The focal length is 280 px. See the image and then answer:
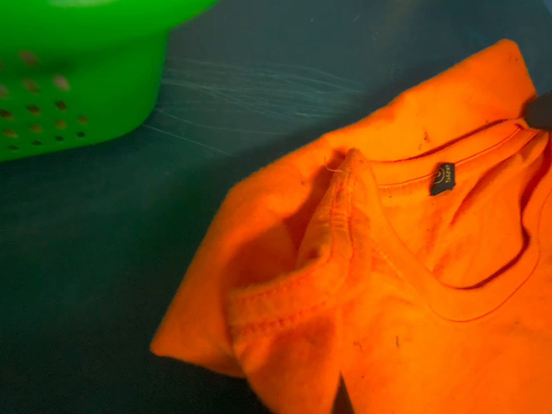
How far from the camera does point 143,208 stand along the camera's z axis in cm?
13.8

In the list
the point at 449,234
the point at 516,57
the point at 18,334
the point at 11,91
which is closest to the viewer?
the point at 11,91

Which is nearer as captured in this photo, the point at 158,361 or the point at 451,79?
the point at 158,361

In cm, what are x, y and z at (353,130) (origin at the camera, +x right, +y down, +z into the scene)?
(4.1, -3.7, 13.9)

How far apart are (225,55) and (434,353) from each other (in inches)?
7.55

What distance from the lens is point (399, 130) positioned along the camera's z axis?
5.72 inches

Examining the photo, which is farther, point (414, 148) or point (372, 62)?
point (372, 62)

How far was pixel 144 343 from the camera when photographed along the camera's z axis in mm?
124

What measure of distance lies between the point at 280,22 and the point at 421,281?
0.585 ft

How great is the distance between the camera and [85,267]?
127 mm

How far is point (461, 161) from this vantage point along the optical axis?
15.3 centimetres

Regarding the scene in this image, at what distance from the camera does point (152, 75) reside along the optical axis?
11.7 cm

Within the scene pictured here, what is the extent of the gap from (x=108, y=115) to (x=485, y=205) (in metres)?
0.198

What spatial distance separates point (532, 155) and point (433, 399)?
15.9cm

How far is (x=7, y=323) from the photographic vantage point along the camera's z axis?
117 millimetres

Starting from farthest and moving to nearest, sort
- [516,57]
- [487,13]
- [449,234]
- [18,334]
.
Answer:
[487,13]
[516,57]
[449,234]
[18,334]

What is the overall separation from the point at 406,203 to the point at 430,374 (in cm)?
7.9

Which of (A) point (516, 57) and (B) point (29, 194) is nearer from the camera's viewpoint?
(B) point (29, 194)

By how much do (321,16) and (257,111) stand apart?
97 millimetres

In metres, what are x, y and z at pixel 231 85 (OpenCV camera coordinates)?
(-0.025, -0.066, 0.166)

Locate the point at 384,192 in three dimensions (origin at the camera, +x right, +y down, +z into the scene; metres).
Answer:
(0.057, -0.007, 0.137)

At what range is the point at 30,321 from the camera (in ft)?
0.388

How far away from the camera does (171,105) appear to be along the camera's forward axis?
15.5 cm
